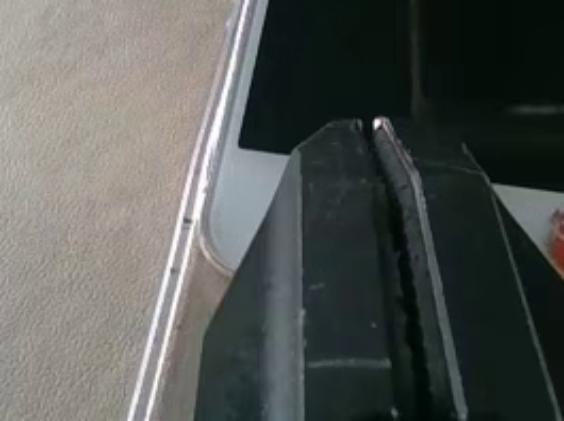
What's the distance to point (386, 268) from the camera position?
Around 66 mm.
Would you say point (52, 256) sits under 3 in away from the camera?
no
